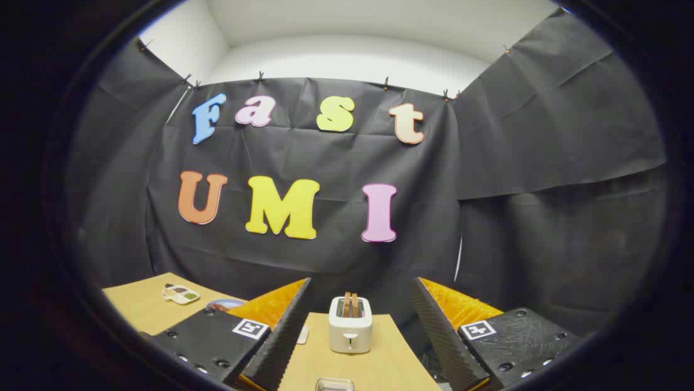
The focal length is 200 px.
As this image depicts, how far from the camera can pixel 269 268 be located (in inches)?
33.31

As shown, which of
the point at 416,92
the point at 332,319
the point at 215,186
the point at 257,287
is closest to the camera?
the point at 332,319

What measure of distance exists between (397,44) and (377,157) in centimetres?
118.4

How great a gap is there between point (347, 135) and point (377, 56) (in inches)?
31.56

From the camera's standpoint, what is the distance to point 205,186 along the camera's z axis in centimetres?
88.7

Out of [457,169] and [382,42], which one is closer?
[457,169]

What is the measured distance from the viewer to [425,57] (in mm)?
1099

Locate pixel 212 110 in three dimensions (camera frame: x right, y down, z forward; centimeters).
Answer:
(-88.3, -60.1, 95.6)

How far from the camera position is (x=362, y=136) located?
1.011 metres

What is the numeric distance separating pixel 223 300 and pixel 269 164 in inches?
30.26

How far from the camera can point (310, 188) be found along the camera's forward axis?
0.944 metres

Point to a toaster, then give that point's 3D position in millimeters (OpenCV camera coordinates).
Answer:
[350,324], at (-3, 395, 435)

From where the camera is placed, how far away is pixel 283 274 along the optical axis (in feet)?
2.767

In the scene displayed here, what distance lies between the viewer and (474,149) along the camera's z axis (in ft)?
2.666

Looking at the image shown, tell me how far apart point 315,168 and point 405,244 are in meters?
0.598

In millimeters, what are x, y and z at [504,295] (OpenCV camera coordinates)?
(546, 423, 458)

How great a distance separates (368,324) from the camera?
0.434 meters

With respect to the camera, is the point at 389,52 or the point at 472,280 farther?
the point at 389,52
